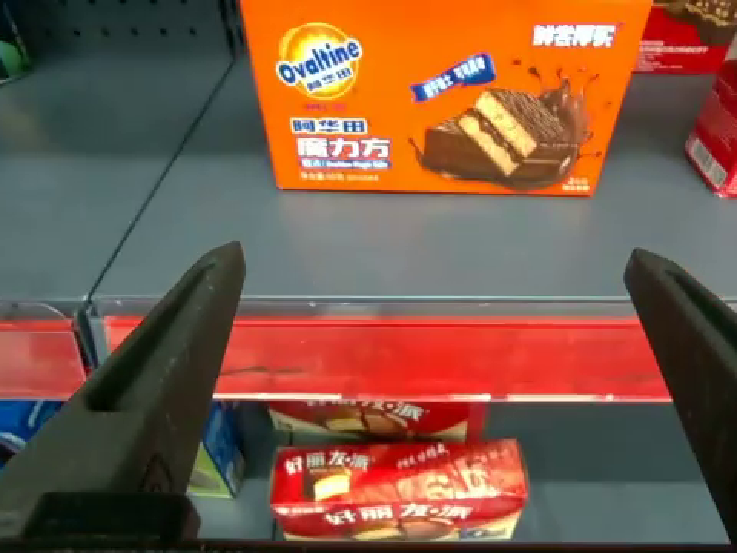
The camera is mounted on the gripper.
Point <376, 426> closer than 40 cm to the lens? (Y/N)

N

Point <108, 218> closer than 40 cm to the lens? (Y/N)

Y

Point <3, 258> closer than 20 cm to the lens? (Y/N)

N

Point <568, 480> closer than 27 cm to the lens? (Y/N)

N

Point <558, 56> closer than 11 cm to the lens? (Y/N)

N

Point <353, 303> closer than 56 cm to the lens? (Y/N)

Y

